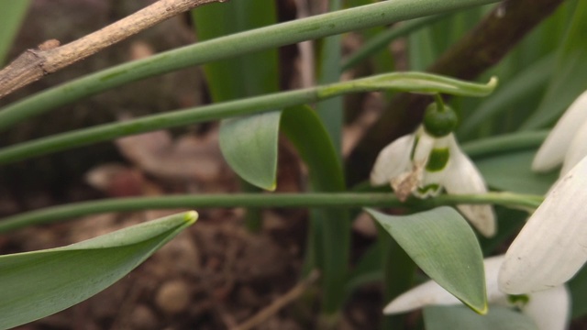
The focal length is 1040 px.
Compare the depth of the drooping flower head at 434,167 and the long green leaf at 322,219. Which is farther?
Answer:
the long green leaf
Not the length, the width: how wide is the drooping flower head at 434,167?
Answer:
2.0 cm
Can you tell me whether the white petal at 442,294 or the small stone at 173,297 is closer to the camera?
Answer:
the white petal
